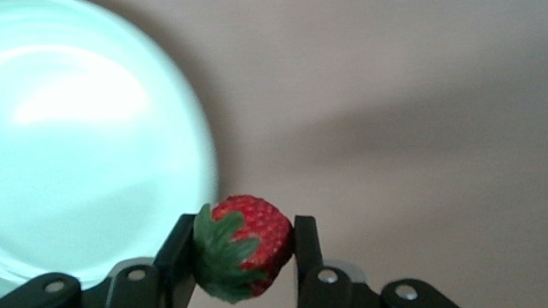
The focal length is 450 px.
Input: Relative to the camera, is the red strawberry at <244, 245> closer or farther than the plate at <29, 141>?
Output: Closer.
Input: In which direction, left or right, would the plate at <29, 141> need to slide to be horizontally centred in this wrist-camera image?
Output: Right.
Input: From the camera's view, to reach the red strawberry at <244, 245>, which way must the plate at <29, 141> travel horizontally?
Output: Right.
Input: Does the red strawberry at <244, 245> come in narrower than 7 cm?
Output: Yes.
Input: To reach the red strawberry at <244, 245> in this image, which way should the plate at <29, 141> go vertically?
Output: Down.
